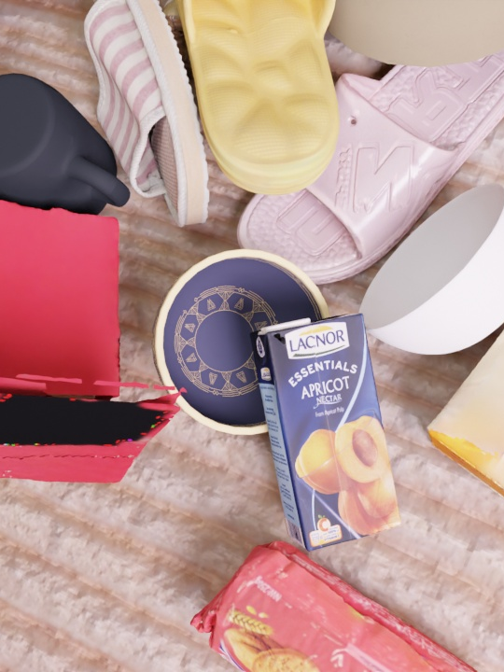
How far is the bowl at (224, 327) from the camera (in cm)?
54.5
